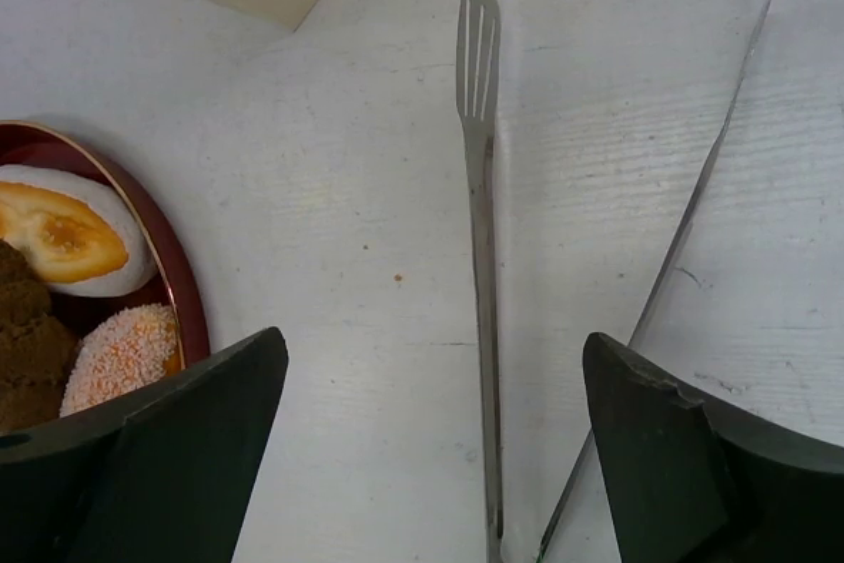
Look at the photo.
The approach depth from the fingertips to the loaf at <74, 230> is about 13 cm.
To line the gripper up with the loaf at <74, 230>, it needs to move 21 cm to the left.
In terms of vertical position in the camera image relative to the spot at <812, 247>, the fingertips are further down.
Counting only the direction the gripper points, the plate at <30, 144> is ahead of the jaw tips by 22 cm.
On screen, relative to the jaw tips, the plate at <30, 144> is higher.
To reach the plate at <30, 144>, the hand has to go left.
